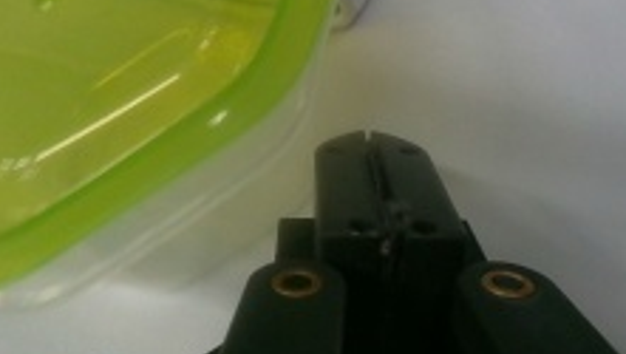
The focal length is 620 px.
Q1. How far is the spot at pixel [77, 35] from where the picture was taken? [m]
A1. 0.162 m

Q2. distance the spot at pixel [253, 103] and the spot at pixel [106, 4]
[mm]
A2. 65 mm

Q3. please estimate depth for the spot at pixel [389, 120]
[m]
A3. 0.147 m

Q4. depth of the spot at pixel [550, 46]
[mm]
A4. 143 mm

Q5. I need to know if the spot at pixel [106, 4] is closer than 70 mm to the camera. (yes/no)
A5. No

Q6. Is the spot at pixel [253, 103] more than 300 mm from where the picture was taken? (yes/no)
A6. No

